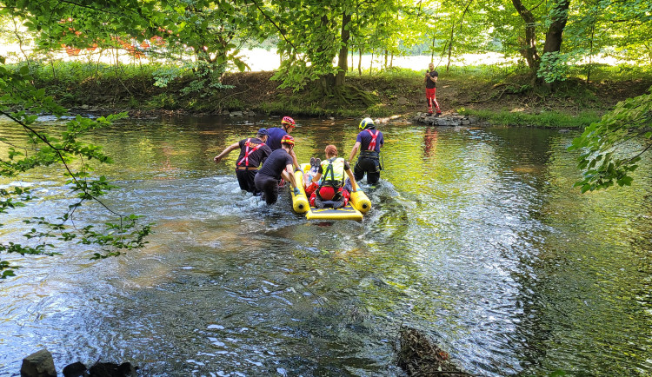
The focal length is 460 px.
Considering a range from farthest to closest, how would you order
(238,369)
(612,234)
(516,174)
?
(516,174) → (612,234) → (238,369)

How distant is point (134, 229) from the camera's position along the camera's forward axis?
7676 mm

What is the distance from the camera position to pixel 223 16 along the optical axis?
411cm

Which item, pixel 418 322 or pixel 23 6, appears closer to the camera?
pixel 23 6

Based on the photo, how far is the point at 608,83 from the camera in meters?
23.2

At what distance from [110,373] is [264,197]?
6.00 m

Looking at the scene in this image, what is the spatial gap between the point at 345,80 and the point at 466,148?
12274mm

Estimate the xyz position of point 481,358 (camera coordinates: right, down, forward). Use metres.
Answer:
(1.52, 1.67, 4.49)

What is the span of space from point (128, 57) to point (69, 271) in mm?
25389

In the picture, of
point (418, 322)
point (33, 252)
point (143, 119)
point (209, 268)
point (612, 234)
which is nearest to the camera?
point (33, 252)

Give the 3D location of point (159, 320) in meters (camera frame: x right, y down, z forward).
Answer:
(-1.86, 1.48, 5.10)

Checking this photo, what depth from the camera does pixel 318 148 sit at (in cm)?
1541

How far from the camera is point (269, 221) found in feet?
28.3

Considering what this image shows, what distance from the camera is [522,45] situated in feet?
78.8

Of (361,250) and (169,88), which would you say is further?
(169,88)

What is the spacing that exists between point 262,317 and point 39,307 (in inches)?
102

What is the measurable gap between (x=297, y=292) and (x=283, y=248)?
1.57 meters

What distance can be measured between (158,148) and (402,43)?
1781 cm

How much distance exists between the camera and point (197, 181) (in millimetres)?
11125

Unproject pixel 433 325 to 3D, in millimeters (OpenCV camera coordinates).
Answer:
(1190, 1518, 5070)

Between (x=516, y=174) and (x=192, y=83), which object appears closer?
(x=516, y=174)

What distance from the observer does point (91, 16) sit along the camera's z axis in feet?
14.1

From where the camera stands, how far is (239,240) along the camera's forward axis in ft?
24.9
